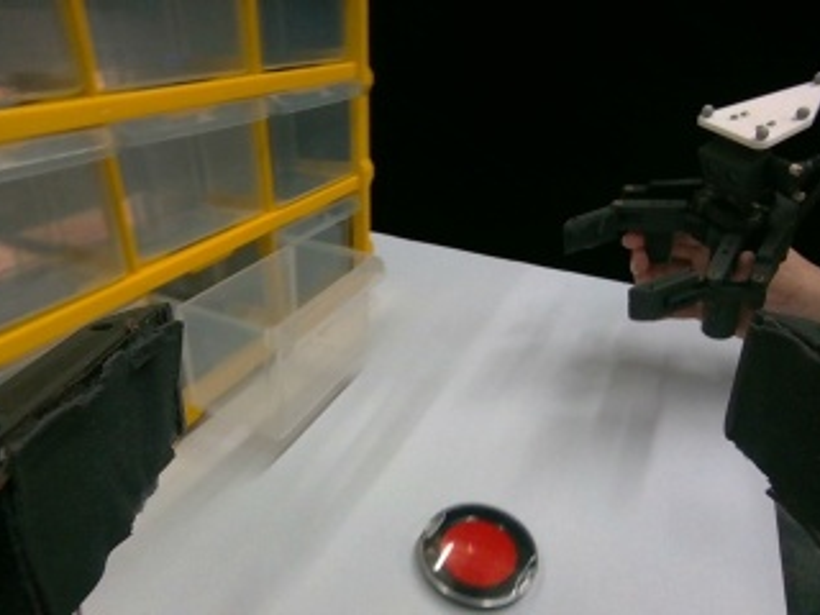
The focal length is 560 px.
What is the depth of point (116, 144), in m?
0.282
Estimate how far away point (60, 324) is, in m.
0.277
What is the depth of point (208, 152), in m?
0.351
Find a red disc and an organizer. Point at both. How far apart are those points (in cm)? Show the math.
Red disc: at (480, 552), depth ≈ 29.1 cm
Organizer: at (114, 147), depth ≈ 28.1 cm
Offset in the image plane ≈ 28.1 cm
Depth offset = 29.1 - 28.1 = 1.0 cm
Straight-line distance = √(offset in the image plane² + depth offset²) = √(28.1² + 1.0²) = 28.1 cm
